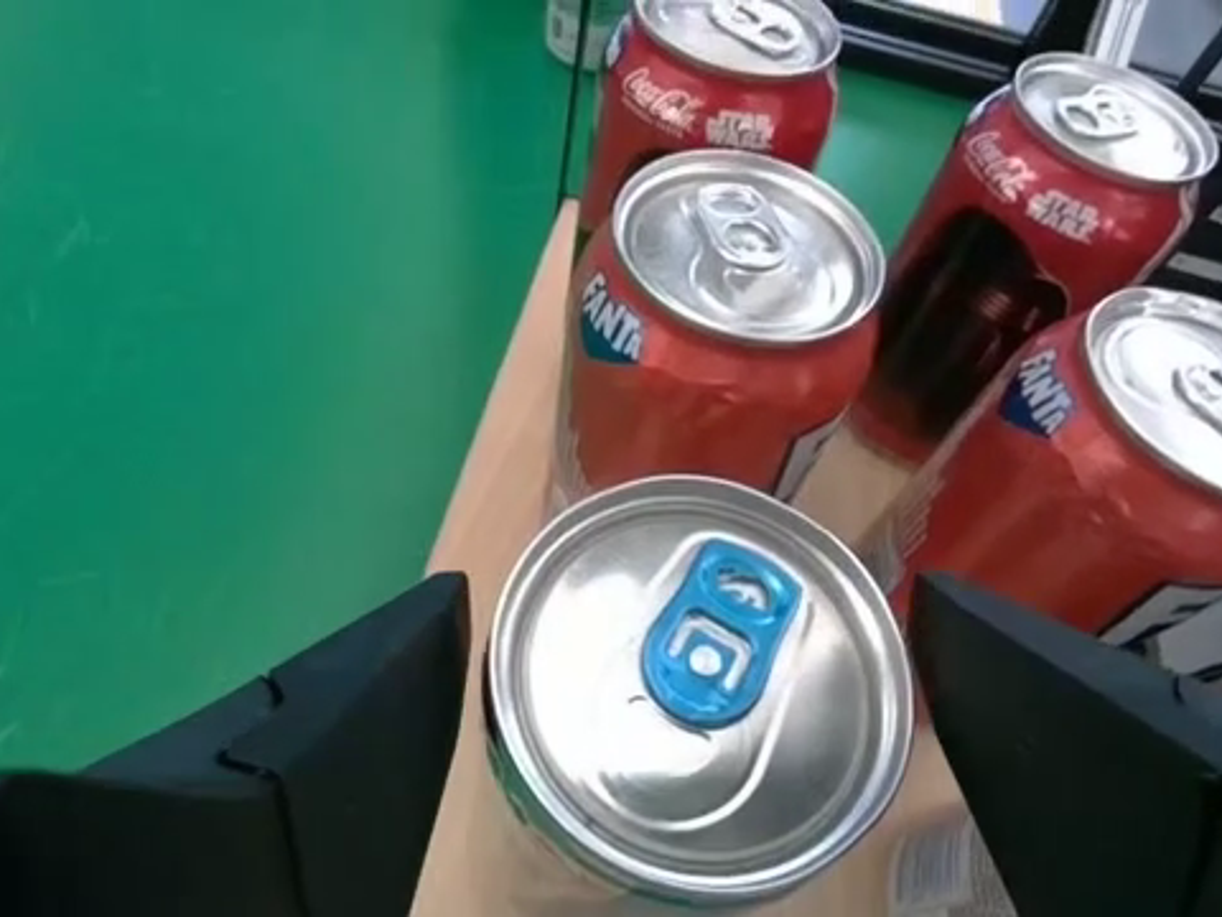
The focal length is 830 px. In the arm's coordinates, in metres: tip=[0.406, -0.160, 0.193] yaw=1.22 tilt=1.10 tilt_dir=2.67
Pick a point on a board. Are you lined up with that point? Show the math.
Board: pixel (495, 510)
Where the gripper would land, going straight down: (691, 610)
Gap right in the picture ≈ -0.023 m
Gap up in the picture ≈ 0.106 m
Picture right, in the arm's axes = (cos(yaw), sin(yaw)) = (cos(1.22), sin(1.22)) = (0.344, 0.939)
Picture up, in the arm's axes = (-sin(yaw), cos(yaw)) = (-0.939, 0.344)
Move = gap right · picture right + gap up · picture up = -0.023 · (0.344, 0.939) + 0.106 · (-0.939, 0.344) = (-0.107, 0.015) m
New position = tip + move = (0.406, -0.160) + (-0.107, 0.015) = (0.299, -0.145) m
Distance to move = √((-0.107)² + 0.015²) = 0.108 m
Lined up (within 0.02 m)? 0.108 ≥ 0.02, so no
